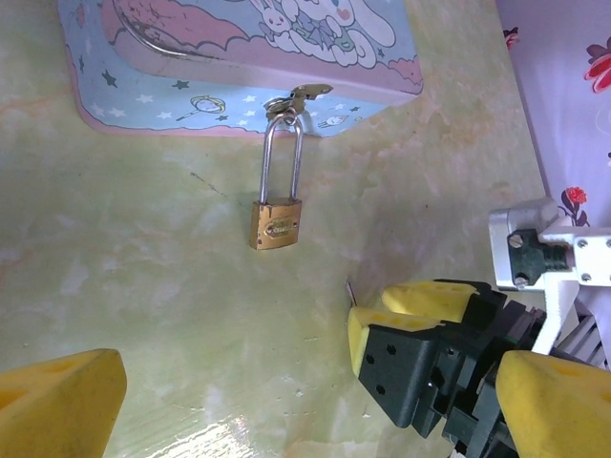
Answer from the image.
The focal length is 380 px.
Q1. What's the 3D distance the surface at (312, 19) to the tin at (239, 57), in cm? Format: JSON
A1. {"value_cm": 5}

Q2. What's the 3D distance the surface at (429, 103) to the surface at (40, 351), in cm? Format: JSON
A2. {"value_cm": 38}

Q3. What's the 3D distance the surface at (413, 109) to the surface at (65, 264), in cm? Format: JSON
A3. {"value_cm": 32}

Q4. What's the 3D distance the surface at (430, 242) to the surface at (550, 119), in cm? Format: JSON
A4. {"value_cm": 46}

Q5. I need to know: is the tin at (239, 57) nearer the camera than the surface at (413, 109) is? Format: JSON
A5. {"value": true}

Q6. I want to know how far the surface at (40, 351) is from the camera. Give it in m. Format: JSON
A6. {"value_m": 0.14}

